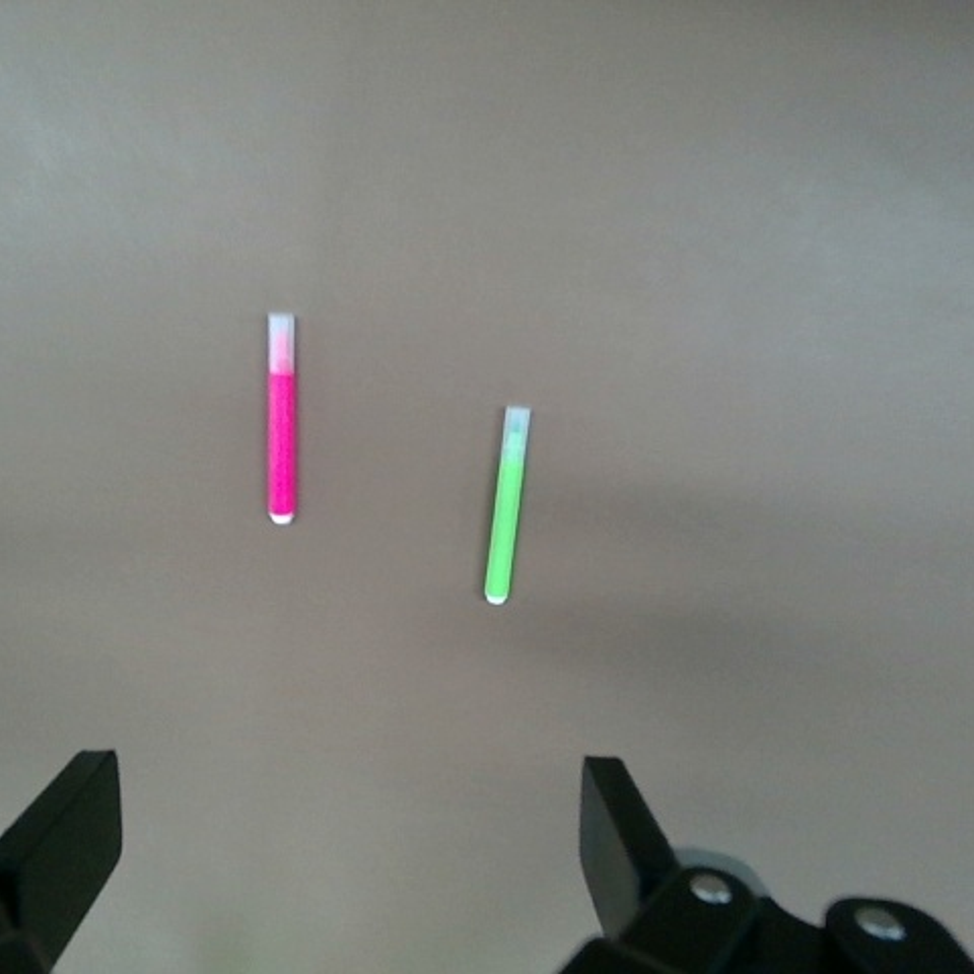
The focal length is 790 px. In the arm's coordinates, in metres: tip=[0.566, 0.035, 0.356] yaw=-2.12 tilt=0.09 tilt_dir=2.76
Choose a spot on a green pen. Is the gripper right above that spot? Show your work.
Green pen: at (516, 414)
Going straight down, the gripper lands at: (379, 468)
Error right in the image ≈ 0.088 m
Error up in the image ≈ 0.034 m
Image right, in the arm's axes = (cos(yaw), sin(yaw)) = (cos(-2.12), sin(-2.12)) = (-0.522, -0.853)
Image up, in the arm's axes = (-sin(yaw), cos(yaw)) = (0.853, -0.522)
Move = error right × image right + error up × image up = 0.088 × (-0.522, -0.853) + 0.034 × (0.853, -0.522) = (-0.017, -0.093) m
Target = tip + move = (0.566, 0.035) + (-0.017, -0.093) = (0.549, -0.058) m
Length of the move = √((-0.017)² + (-0.093)²) = 0.095 m
Lined up (within 0.02 m)? 0.095 ≥ 0.02, so no
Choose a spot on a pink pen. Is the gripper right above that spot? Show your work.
Pink pen: at (281, 416)
Going straight down, the gripper lands at: (379, 468)
Error right in the image ≈ -0.061 m
Error up in the image ≈ 0.035 m
Image right, in the arm's axes = (cos(yaw), sin(yaw)) = (cos(-2.12), sin(-2.12)) = (-0.522, -0.853)
Image up, in the arm's axes = (-sin(yaw), cos(yaw)) = (0.853, -0.522)
Move = error right × image right + error up × image up = -0.061 × (-0.522, -0.853) + 0.035 × (0.853, -0.522) = (0.062, 0.034) m
Target = tip + move = (0.566, 0.035) + (0.062, 0.034) = (0.628, 0.069) m
Length of the move = √(0.062² + 0.034²) = 0.071 m
Lined up (within 0.02 m)? 0.071 ≥ 0.02, so no
